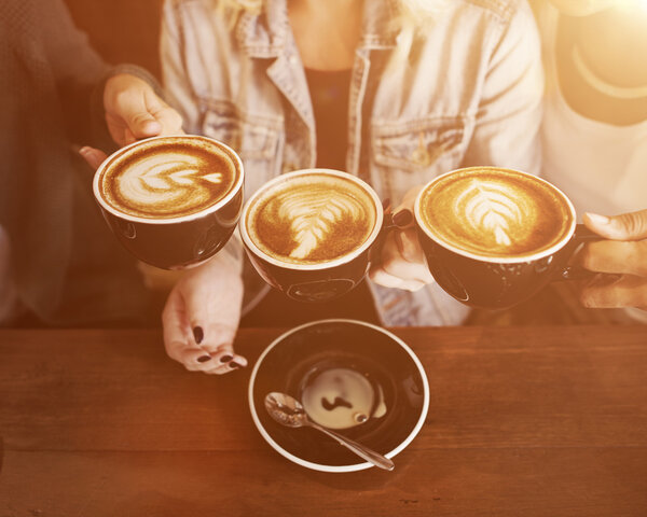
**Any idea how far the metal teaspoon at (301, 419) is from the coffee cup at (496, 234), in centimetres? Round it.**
Close to 21 cm.

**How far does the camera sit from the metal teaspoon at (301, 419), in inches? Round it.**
About 22 in from the camera.

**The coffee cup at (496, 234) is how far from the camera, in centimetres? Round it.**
51 cm or so.

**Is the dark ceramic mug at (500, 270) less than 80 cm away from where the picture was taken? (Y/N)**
Y.

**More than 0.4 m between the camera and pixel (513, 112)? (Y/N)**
Y.

